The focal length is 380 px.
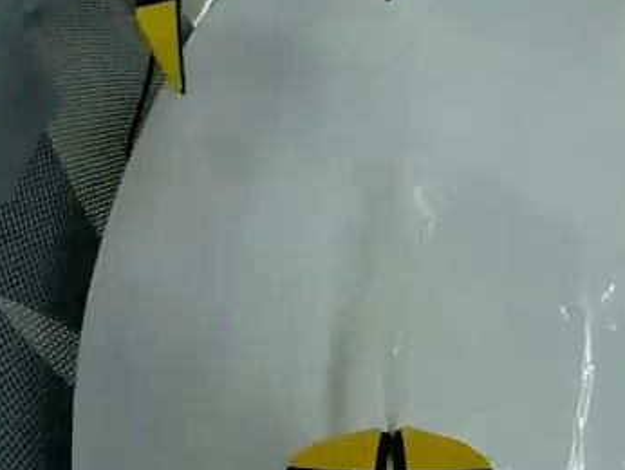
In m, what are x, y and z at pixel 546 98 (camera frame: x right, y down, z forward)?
(0.198, -0.123, 0.272)

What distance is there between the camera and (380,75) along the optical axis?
0.27 meters

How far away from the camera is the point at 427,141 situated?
0.24 metres

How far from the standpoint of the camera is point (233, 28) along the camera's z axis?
0.30 meters

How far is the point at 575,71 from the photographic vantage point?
0.995ft

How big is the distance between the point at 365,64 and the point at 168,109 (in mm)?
152

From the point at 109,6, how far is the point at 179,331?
0.27 m

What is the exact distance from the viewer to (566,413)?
15.0 cm

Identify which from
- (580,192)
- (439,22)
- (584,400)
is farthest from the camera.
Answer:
(439,22)

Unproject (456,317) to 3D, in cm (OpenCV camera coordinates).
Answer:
(7.1, 4.2, 17.9)

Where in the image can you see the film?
(394,324)

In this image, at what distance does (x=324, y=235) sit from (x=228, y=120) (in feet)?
0.35

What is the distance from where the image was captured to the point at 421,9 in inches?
13.15

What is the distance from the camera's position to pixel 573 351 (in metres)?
0.17

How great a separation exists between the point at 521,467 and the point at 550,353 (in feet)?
0.21

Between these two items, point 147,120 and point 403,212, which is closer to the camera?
point 403,212

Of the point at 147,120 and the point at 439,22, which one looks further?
the point at 439,22

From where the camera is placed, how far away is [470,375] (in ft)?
0.54
